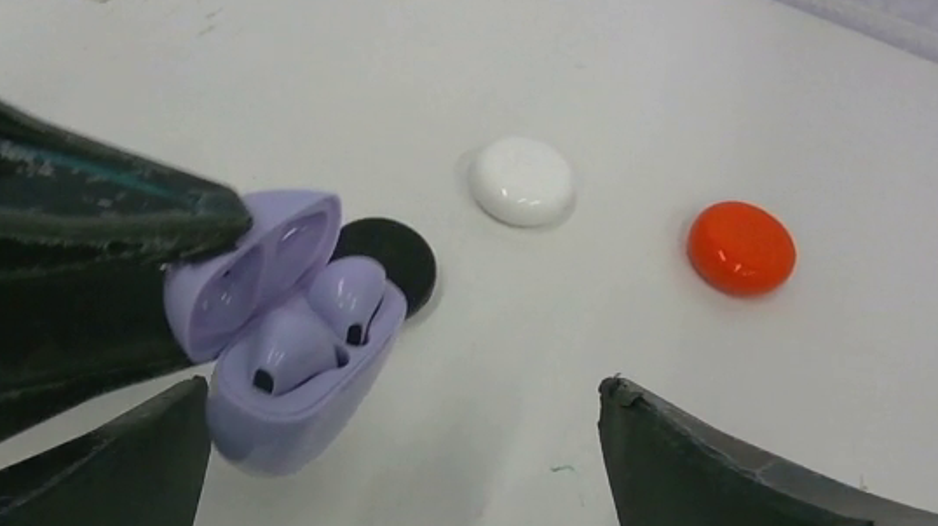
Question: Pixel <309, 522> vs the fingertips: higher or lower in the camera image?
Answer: lower

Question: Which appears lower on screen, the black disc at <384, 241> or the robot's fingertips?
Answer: the robot's fingertips

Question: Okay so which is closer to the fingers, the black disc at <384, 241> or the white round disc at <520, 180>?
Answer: the black disc

